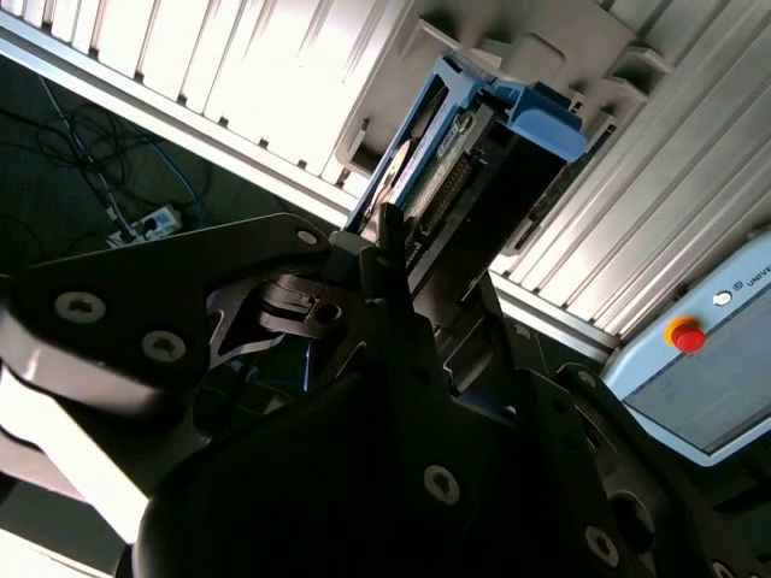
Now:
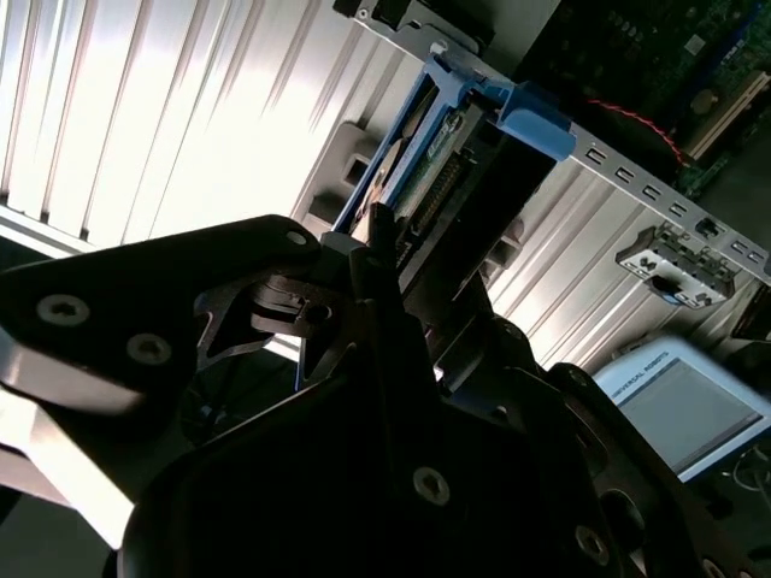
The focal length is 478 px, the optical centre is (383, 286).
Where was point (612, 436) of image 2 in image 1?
on the gripper
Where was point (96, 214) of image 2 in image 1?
[156, 47]
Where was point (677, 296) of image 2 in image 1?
out of view
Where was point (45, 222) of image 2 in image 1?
[94, 57]
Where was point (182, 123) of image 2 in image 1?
out of view
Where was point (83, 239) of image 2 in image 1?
[138, 81]
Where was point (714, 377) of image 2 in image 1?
out of view
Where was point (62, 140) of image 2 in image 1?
out of view
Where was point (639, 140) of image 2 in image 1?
out of view
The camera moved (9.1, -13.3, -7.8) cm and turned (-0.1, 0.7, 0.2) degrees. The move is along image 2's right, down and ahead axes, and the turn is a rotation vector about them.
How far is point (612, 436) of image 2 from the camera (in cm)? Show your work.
Same point in image 1: it moves with the camera, so can't triangulate
Estimated depth ~ 10.7 cm
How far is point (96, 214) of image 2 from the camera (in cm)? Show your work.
Same point in image 1: (156, 47)
Lens distortion: small
Corrected for the turn = (156, 47) rotated by (0.1, -0.7, -0.2) degrees = (148, 45)
Disparity in y = 45 - 214 = -169 px
Pixels from centre = 45 - 286 = -241 px
Depth = (focal length * move down - pixels from centre * move ahead) / disparity = (478 * (-13.3) - (-241) * (-7.8)) / (-169) = (-6357.4 - 1879.8) / (-169) = -8237.2 / (-169) = 48.7 cm
